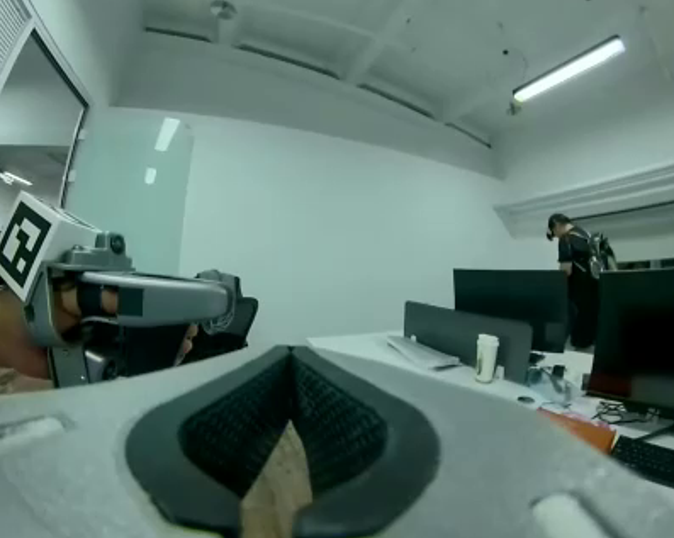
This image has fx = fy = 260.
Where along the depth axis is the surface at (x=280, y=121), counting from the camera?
221.9 cm

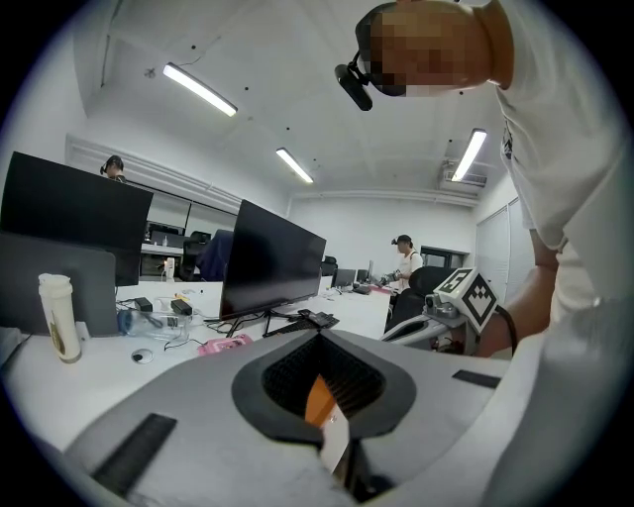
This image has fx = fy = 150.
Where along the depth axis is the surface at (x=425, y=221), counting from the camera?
298.3 cm

